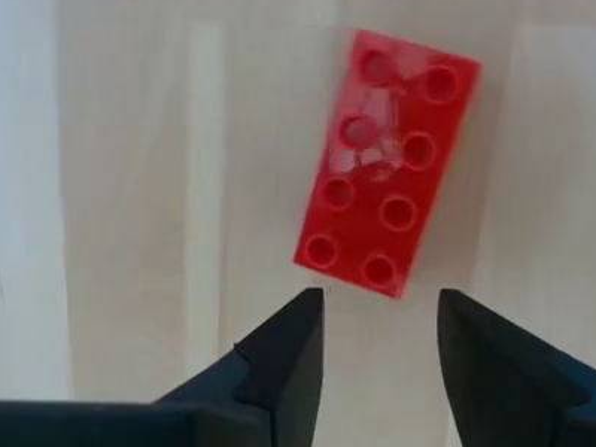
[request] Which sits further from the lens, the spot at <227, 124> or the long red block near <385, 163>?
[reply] The spot at <227, 124>
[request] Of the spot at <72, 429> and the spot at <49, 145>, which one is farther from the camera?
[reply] The spot at <49, 145>
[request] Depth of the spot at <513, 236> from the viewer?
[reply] Approximately 0.131 m
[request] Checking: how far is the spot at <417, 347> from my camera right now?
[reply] Approximately 0.145 m
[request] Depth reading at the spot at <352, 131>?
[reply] Approximately 0.116 m
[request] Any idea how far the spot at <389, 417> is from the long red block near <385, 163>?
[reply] Approximately 0.086 m
